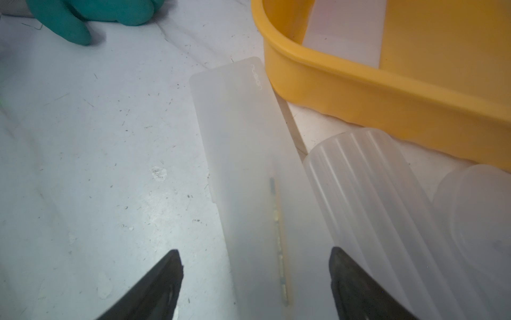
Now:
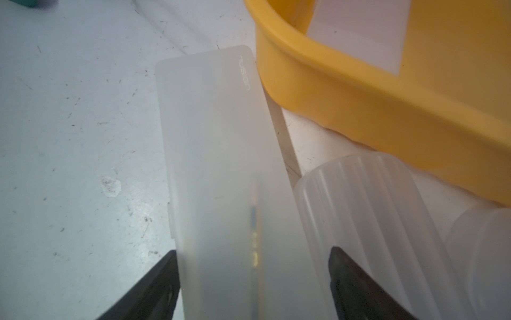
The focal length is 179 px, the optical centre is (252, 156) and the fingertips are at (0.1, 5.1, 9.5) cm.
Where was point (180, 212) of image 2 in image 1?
[215, 187]
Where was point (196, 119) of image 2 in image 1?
[220, 117]
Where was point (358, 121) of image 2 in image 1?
[348, 105]
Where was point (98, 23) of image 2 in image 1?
[137, 51]
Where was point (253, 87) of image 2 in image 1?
[264, 88]
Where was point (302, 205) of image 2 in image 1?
[309, 174]
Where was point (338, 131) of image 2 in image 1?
[335, 116]
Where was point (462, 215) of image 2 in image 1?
[446, 176]
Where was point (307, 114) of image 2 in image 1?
[309, 104]
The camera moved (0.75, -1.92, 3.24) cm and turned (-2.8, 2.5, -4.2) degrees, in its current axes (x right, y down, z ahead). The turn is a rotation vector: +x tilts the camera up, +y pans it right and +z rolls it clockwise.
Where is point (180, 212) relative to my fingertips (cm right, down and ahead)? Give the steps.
In image 1: (215, 187)
Lens distortion: small
With the camera's turn undone = (215, 187) rotated by (2.8, -2.5, 4.2) degrees = (205, 175)
Parallax in y = 175 - 212 = -37 px
Pixels from centre = 175 - 156 = 19 px
Depth = (focal length * move down - pixels from centre * move ahead) / parallax = (179 * (-1.92) - 19 * 3.24) / (-37) = (-343.68 - 61.56) / (-37) = -405.24 / (-37) = 11.0 cm
Right of the camera ~ -4.4 cm
Down from the camera ~ 3.2 cm
Offset = (right, down, depth) - fingertips = (-4.4, 3.2, 11.0) - (0.1, 5.1, 9.5) = (-4.5, -1.9, 1.5) cm
Between the fingers? no
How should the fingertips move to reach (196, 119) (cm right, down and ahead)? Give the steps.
In image 1: (220, 117)
Lens distortion: small
With the camera's turn undone = (220, 117) rotated by (2.8, -2.5, 4.2) degrees = (215, 105)
Parallax in x = 215 - 196 = 19 px
Pixels from centre = 215 - 252 = -37 px
Depth = (focal length * move right - pixels from centre * move ahead) / parallax = (179 * 0.75 - (-37) * 3.24) / 19 = (134.25 - (-119.88)) / 19 = 254.13 / 19 = 13.4 cm
Right of the camera ~ -4.2 cm
Down from the camera ~ -2.6 cm
Offset = (right, down, depth) - fingertips = (-4.2, -2.6, 13.4) - (0.1, 5.1, 9.5) = (-4.3, -7.7, 3.9) cm
Between the fingers? no
